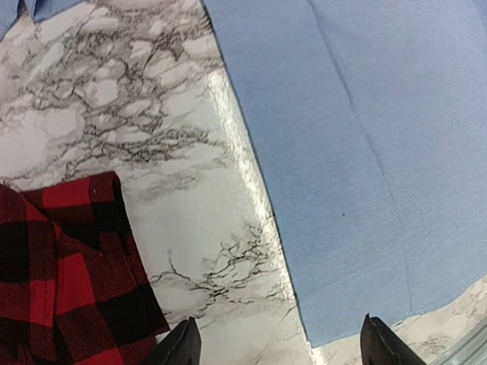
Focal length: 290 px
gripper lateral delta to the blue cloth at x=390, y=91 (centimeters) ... right by 10.2
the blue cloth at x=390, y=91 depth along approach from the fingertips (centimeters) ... 19.2
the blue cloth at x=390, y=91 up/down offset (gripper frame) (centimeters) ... up by 6.4
